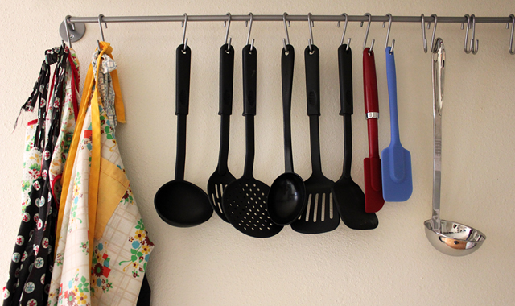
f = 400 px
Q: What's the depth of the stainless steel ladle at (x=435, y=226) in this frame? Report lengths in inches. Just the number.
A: 26
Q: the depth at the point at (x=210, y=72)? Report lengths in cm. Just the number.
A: 68
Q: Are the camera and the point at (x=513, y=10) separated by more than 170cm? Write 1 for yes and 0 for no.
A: 0
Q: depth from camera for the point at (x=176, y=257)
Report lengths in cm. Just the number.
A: 67
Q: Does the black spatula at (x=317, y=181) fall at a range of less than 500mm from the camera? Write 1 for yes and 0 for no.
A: 0
